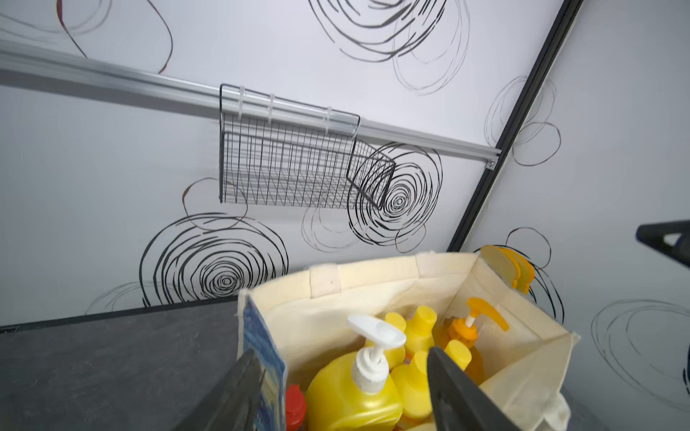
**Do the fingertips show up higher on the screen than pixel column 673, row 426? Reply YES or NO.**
YES.

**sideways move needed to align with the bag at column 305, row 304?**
About 0.041 m to the left.

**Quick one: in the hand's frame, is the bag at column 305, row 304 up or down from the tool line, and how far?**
The TCP, moving up or down in the end effector's frame to center on the bag at column 305, row 304, needs to go 0.113 m down.

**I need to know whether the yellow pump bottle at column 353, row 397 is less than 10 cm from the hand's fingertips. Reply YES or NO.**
NO

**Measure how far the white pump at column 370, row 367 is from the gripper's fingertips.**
I estimate 0.163 m.

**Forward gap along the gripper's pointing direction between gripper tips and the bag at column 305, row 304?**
Around 0.136 m forward.

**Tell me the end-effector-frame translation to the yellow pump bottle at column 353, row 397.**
You'd move 0.010 m to the right, 0.165 m down and 0.074 m forward.

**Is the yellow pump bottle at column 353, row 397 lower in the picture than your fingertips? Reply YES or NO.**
YES.

